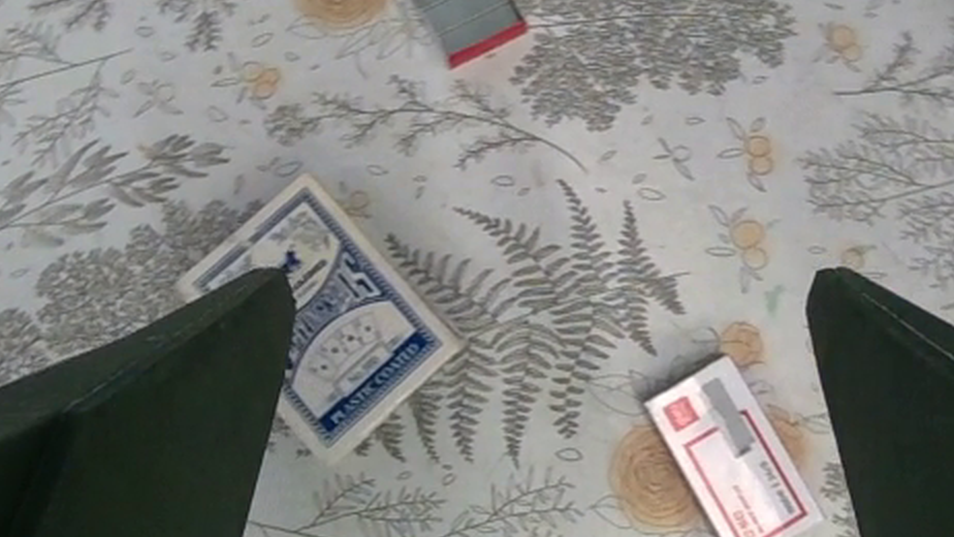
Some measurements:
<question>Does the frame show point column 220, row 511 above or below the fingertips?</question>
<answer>below</answer>
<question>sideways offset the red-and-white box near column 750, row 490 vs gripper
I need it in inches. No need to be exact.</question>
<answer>3in to the right</answer>
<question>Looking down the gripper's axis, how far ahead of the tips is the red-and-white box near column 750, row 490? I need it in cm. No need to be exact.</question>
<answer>3cm</answer>
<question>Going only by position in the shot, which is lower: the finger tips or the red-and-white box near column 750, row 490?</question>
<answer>the red-and-white box near column 750, row 490</answer>
